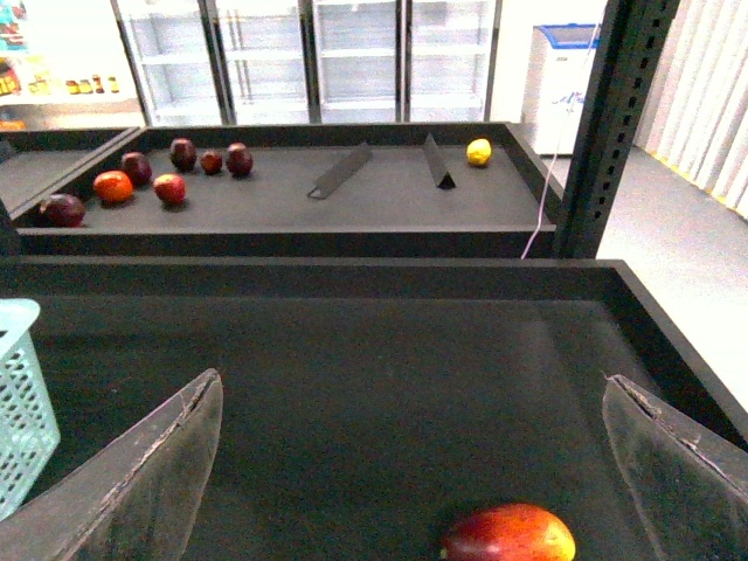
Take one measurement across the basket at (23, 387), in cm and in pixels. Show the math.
Real size ≈ 20.3 cm
Edges: (30, 299), (30, 490)
Size in the image = 490 − 299 = 191 px
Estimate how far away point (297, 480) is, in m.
0.502
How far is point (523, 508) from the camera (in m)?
0.424
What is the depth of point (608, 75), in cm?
62.5
